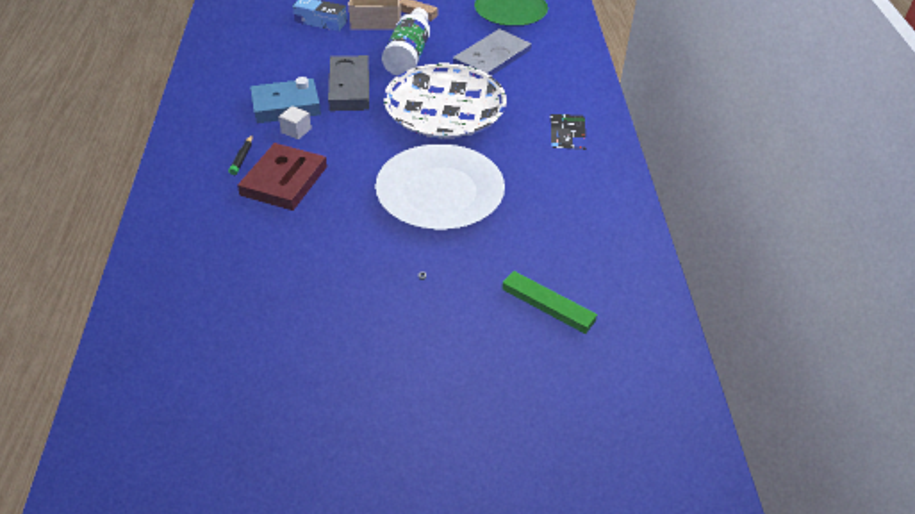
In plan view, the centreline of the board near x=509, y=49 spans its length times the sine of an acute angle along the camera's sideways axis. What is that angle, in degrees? 40
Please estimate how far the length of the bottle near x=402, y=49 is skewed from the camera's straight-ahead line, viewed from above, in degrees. 11
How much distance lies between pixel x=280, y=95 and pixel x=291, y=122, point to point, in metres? 0.085
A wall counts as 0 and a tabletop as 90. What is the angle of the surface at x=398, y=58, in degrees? 1
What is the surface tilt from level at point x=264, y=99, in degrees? 1
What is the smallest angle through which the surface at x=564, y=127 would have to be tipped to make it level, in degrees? 0
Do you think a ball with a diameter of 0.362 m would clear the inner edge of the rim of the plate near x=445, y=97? No
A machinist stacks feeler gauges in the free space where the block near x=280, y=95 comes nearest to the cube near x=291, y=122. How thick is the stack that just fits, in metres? 0.010
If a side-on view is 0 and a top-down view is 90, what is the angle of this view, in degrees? 46
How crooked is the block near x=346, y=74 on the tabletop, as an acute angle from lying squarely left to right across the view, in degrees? 85
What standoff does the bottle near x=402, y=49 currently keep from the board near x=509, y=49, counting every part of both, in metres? 0.052
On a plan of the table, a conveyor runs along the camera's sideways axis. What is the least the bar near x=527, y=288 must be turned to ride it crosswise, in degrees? 55
